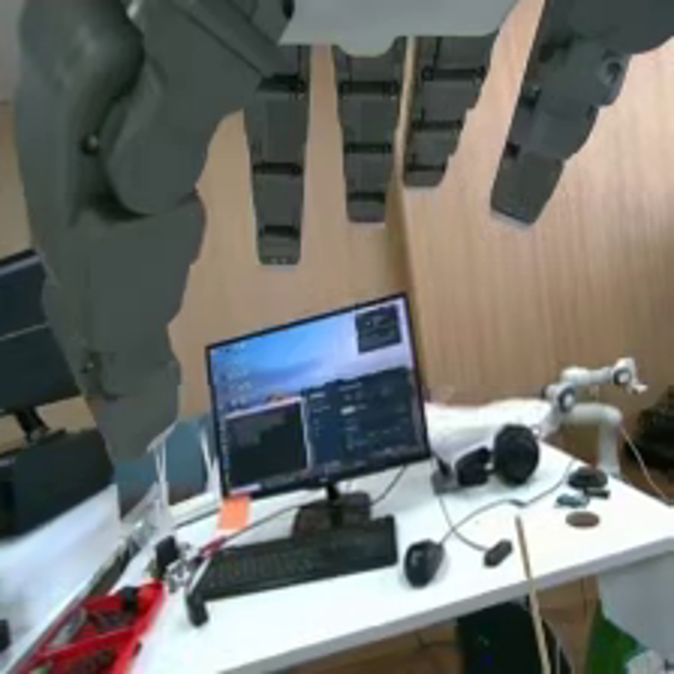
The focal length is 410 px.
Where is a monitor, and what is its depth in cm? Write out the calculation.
Location: (320, 401)
Edge pixels: (215, 415), (419, 381)
Size in pixels = √((419 - 215)² + (415 - 381)²) = 207 px
Physical size ≈ 52.7 cm
Distance = focal length · physical size / size in pixels = 410 · 52.7 / 207 = 104.4 cm
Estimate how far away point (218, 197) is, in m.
2.636
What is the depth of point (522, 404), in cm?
116.8
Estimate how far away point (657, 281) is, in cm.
271.3
